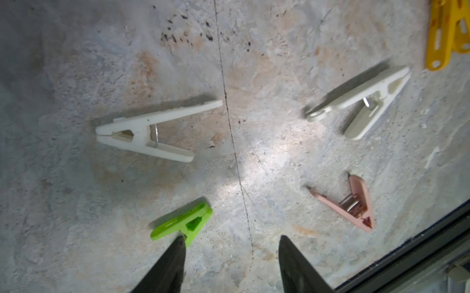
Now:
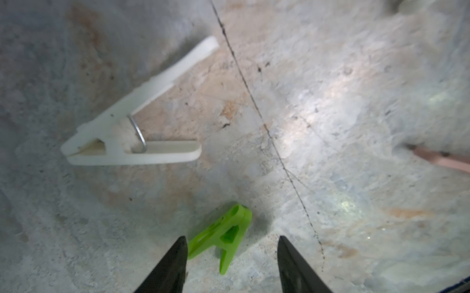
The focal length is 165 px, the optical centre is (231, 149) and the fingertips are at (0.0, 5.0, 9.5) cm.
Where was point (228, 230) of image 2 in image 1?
[194, 219]
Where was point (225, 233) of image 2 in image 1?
[190, 222]
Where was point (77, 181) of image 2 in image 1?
[82, 155]
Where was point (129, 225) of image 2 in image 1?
[109, 203]
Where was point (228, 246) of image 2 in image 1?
[189, 233]
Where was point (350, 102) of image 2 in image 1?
[281, 154]
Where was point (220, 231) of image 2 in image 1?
[187, 219]
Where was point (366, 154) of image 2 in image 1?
[287, 186]
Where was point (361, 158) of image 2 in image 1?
[283, 188]
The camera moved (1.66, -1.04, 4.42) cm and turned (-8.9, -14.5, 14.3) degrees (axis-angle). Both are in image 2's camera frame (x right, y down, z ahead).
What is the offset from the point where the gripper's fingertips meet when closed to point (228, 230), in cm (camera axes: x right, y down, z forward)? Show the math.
Match in image 1: (194, 219)
Lens distortion: small
Without the rotation = (194, 219) rotated by (8.9, 14.5, -14.3) degrees = (251, 191)
Parallax in y = 191 - 230 = -39 px
Pixels from centre = 191 - 149 = 42 px
Depth = (focal length · move down - pixels from centre · move ahead) / parallax = (165 · (-1.04) - 42 · 4.42) / (-39) = (-171.6 - 185.64) / (-39) = -357.24 / (-39) = 9.2 cm
Right of the camera ≈ -0.2 cm
Down from the camera ≈ 4.2 cm
Offset = (right, down, depth) - fingertips = (-0.2, 4.2, 9.2) - (0.0, 5.0, 9.5) = (-0.2, -0.8, -0.3) cm
If I closed now, would that point be between the fingertips? yes
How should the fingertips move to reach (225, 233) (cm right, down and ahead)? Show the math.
Match in image 1: (190, 222)
Lens distortion: small
Without the rotation = (190, 222) rotated by (8.9, 14.5, -14.3) degrees = (248, 194)
Parallax in y = 194 - 233 = -39 px
Pixels from centre = 194 - 149 = 45 px
Depth = (focal length · move down - pixels from centre · move ahead) / parallax = (165 · (-1.04) - 45 · 4.42) / (-39) = (-171.6 - 198.9) / (-39) = -370.5 / (-39) = 9.5 cm
Right of the camera ≈ -0.3 cm
Down from the camera ≈ 4.6 cm
Offset = (right, down, depth) - fingertips = (-0.3, 4.6, 9.5) - (0.0, 5.0, 9.5) = (-0.3, -0.4, 0.0) cm
If I closed now, would that point be between the fingertips? yes
